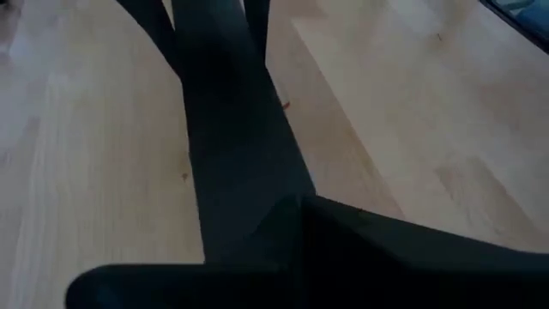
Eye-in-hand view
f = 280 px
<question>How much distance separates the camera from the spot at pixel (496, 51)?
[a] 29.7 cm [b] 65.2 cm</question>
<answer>[a] 29.7 cm</answer>
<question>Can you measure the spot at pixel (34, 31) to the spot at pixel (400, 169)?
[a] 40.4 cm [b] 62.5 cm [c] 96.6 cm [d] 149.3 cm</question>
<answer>[a] 40.4 cm</answer>
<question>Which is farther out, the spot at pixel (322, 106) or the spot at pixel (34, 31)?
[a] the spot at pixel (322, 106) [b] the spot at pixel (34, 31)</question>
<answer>[b] the spot at pixel (34, 31)</answer>
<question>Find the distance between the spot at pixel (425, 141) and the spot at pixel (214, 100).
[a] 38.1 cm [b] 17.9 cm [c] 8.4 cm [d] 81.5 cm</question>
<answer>[b] 17.9 cm</answer>
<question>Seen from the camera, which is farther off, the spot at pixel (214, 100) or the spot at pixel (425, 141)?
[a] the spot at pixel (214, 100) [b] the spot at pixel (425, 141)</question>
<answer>[b] the spot at pixel (425, 141)</answer>
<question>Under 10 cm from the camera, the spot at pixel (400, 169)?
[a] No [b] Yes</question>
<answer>[a] No</answer>
